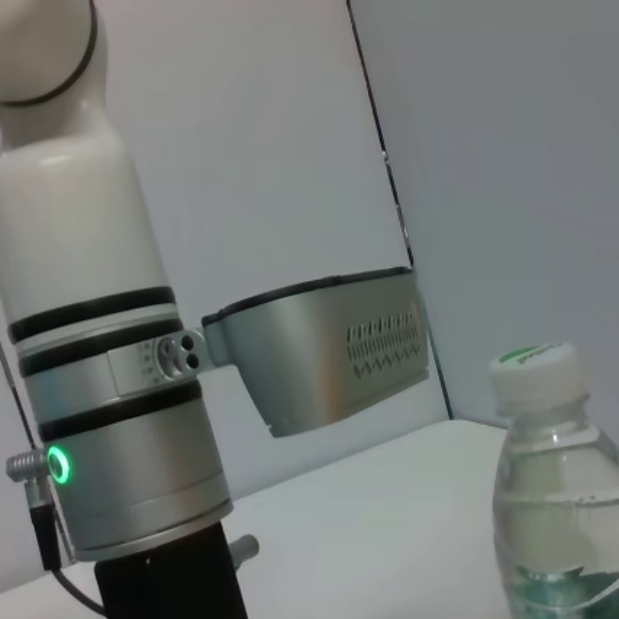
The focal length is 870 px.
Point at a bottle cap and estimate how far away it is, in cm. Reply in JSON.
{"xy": [541, 377], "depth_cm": 30.8}
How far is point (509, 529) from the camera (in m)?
0.325
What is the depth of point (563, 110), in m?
0.638
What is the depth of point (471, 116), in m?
0.738
